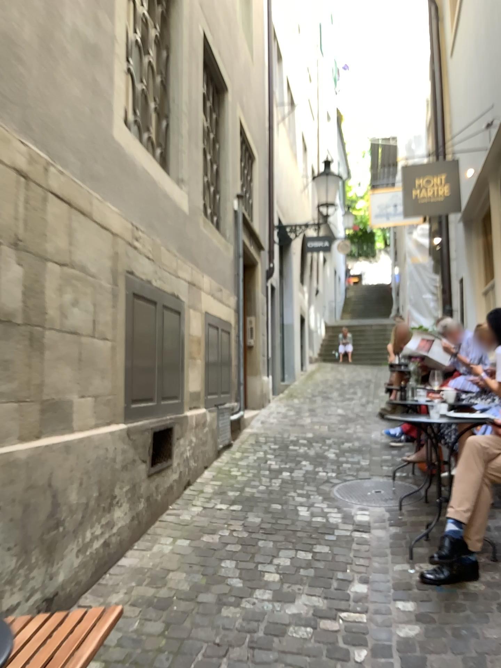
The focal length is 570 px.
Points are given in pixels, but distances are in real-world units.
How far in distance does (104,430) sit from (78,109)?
5.25 ft

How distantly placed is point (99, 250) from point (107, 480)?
1.19 metres

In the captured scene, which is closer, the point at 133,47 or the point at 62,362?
the point at 62,362

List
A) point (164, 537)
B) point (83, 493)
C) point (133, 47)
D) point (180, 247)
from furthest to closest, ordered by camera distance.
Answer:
point (180, 247), point (133, 47), point (164, 537), point (83, 493)

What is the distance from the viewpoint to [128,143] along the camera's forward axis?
3.47 meters

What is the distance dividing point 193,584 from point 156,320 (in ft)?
5.58

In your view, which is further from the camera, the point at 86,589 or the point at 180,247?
the point at 180,247

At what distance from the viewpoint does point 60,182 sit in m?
2.56

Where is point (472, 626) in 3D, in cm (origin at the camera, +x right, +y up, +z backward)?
(92, -122, -235)

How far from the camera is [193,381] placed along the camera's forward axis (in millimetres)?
4664

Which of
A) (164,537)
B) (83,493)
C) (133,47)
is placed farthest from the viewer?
(133,47)

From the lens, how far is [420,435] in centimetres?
431

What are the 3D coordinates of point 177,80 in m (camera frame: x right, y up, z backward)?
(-0.59, 2.01, -4.54)

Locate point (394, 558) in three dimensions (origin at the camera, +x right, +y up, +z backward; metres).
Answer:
(0.77, -1.22, -3.05)

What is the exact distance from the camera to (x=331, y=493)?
4230mm

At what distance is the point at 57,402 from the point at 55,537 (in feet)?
1.87

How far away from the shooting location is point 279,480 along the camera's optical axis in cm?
461

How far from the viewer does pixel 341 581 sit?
280cm

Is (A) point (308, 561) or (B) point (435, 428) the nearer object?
(A) point (308, 561)

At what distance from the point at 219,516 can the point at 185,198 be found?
2.46m

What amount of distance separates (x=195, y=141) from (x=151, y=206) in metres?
1.17

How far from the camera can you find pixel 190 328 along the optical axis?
4.59 m

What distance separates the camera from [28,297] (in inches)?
90.0
